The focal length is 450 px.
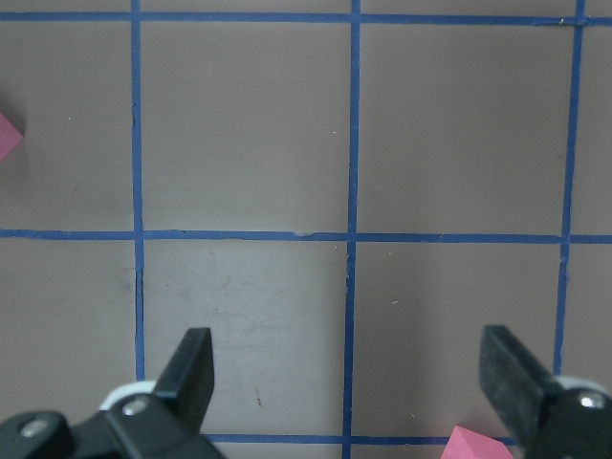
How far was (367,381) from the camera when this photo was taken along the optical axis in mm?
515

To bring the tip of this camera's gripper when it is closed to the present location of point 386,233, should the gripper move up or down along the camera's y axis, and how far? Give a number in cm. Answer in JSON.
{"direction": "up", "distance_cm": 3.2}

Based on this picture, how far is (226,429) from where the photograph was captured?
52.1 cm

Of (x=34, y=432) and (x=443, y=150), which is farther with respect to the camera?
(x=443, y=150)

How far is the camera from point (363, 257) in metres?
0.504

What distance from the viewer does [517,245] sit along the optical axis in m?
0.502

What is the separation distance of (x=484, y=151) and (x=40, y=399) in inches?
22.86

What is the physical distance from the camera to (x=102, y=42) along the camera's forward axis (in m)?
0.486

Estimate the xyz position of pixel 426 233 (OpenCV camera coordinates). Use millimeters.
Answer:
(127, 7, 501)

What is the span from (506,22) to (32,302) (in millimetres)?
613

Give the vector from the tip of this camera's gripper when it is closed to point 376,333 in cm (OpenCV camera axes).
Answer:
(6.0, 8.2, 35.2)

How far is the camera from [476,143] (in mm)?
493

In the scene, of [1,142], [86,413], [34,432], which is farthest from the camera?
[86,413]

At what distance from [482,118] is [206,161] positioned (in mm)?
308

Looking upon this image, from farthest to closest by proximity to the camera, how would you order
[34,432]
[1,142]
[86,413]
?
[86,413], [1,142], [34,432]

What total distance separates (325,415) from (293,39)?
1.395 ft

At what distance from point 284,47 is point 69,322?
394mm

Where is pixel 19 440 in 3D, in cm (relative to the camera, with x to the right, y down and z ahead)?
(-5.8, 4.2, 8.8)

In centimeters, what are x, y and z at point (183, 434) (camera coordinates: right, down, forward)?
(-2.4, 3.8, 8.3)

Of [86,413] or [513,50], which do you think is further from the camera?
[86,413]

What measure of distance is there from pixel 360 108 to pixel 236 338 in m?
0.293

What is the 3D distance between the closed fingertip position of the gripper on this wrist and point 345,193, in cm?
34.9

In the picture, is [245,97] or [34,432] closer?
[34,432]

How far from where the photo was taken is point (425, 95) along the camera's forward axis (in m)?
0.489

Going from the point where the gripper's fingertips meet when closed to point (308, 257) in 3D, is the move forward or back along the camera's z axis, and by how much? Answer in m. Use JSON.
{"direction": "forward", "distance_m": 0.345}

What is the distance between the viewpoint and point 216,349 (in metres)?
0.513

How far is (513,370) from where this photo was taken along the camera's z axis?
12.0cm
